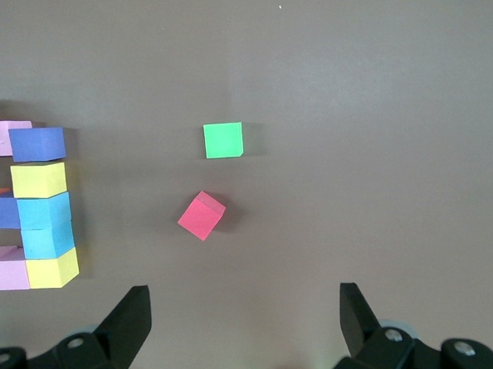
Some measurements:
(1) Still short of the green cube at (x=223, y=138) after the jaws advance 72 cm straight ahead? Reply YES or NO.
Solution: NO.
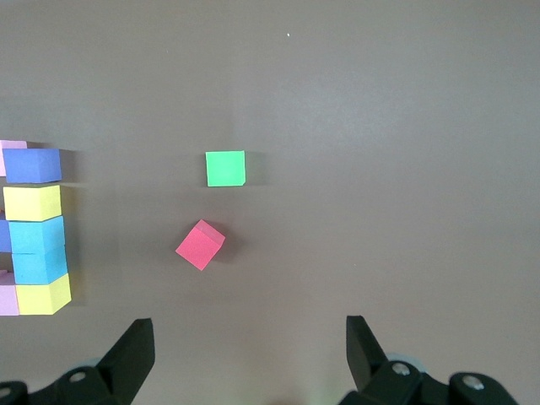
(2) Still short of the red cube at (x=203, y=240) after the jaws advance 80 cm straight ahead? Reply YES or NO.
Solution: NO.
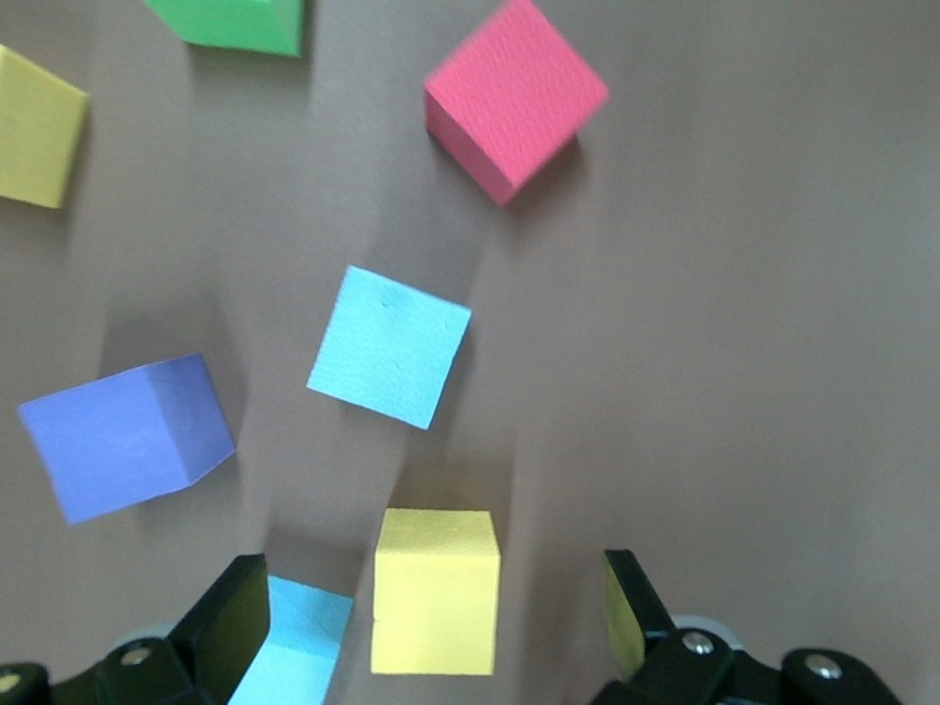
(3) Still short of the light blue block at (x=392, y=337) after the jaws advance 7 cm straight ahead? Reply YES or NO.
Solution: YES.
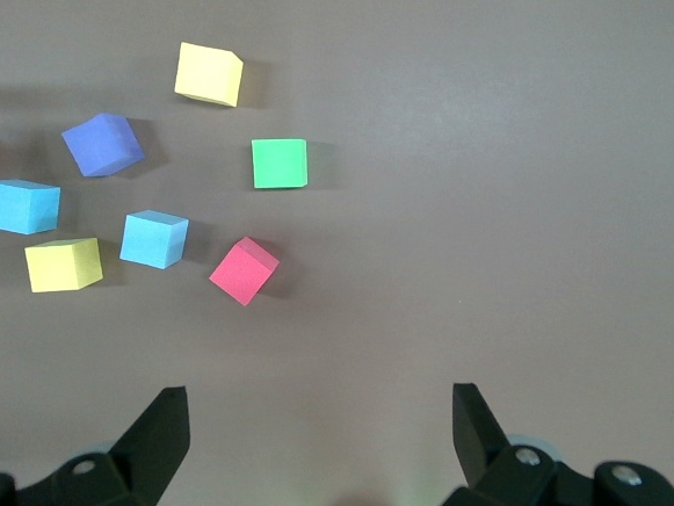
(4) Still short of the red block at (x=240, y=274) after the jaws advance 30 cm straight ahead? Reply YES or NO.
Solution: YES.
